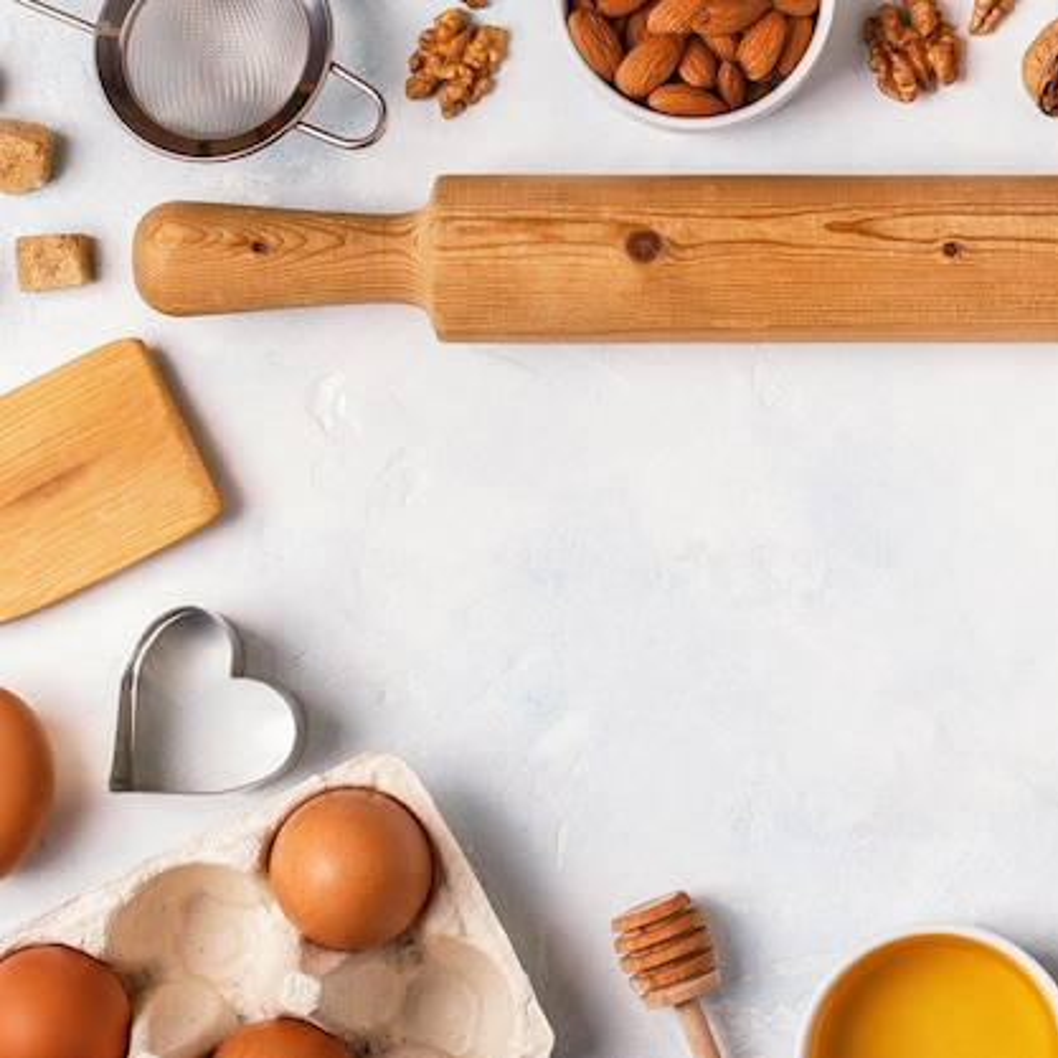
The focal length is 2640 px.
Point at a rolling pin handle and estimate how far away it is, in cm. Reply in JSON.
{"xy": [272, 260], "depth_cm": 75.8}
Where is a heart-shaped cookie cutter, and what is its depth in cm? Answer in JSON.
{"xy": [189, 731], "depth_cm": 78.4}
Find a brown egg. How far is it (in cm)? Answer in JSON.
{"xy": [351, 868], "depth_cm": 72.9}
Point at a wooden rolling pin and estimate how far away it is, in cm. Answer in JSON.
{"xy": [792, 257], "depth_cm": 75.3}
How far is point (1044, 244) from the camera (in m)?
0.753
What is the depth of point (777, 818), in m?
0.783
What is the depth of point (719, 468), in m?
0.788
